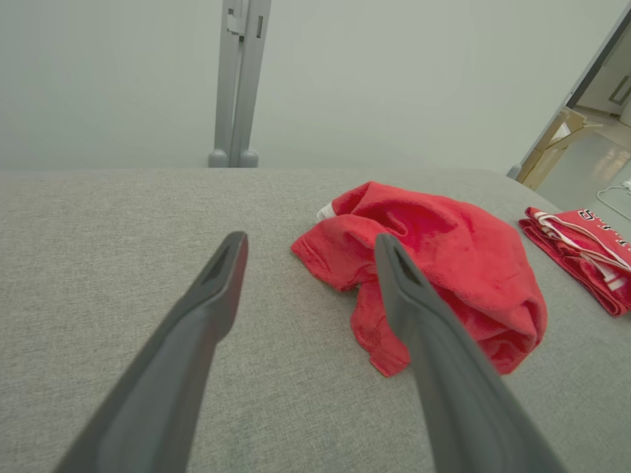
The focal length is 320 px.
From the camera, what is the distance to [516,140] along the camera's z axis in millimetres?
1044

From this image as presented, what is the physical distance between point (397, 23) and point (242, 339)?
687 millimetres

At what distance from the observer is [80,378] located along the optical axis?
0.18m

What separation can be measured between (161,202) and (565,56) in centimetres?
111.6

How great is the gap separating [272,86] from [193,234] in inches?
17.93

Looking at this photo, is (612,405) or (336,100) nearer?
(612,405)

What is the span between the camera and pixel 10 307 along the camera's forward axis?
19.4 cm

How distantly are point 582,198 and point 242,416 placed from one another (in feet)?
7.84

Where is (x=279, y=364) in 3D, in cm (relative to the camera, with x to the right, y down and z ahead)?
(-2.4, 8.5, 21.5)

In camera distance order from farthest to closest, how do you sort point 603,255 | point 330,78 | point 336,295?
point 330,78
point 603,255
point 336,295

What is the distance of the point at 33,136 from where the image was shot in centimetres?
51.7

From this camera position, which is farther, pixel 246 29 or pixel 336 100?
pixel 336 100

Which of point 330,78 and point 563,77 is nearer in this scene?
point 330,78

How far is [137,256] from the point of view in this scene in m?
0.25

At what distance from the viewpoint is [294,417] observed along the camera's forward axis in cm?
19.5

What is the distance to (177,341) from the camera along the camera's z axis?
66 mm

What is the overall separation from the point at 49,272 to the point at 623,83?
5015mm

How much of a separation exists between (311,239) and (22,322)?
20.9 centimetres

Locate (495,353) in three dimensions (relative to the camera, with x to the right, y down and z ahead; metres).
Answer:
(0.128, 0.083, 0.234)

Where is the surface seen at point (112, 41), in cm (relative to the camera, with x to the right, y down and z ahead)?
(-32.4, -31.1, 47.3)

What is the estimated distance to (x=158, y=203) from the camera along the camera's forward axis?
0.31m

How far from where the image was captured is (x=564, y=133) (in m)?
1.16

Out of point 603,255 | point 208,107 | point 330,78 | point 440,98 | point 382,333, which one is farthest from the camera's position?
point 440,98
